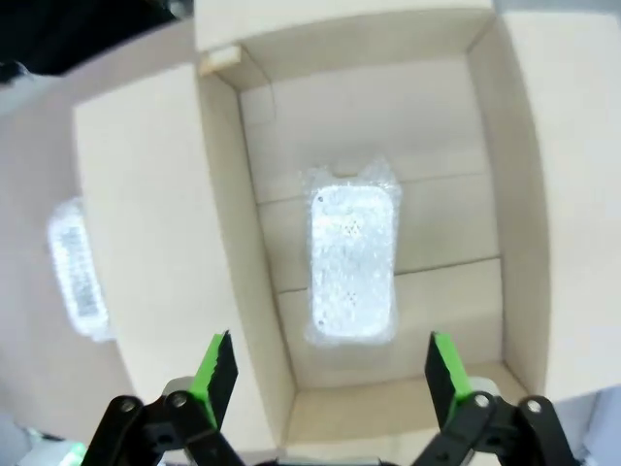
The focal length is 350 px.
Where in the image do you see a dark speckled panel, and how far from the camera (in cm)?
(78,269), 35.3 cm

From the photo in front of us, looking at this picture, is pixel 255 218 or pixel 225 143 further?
pixel 255 218

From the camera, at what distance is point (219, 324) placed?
273 millimetres

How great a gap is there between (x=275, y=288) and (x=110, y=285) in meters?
0.171

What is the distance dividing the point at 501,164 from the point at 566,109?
3.78 inches

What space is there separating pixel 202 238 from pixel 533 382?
1.085 feet

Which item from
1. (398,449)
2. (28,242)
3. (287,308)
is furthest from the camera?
(28,242)

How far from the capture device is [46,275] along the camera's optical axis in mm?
422

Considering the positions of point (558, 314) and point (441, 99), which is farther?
point (441, 99)

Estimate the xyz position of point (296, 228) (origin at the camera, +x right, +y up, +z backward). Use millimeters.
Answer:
(-15, 12, -362)

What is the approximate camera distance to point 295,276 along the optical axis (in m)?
0.369

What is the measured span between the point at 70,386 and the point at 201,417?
0.557m

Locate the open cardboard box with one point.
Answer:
(232, 194)

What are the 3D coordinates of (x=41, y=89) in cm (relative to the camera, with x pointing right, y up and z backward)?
(-40.4, 22.6, -38.1)

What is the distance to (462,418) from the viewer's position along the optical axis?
81 millimetres

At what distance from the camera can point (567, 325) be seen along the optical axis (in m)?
0.237

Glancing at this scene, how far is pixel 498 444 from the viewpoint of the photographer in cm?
8.5

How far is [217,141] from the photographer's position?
10.99 inches

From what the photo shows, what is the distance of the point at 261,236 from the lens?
36.1cm
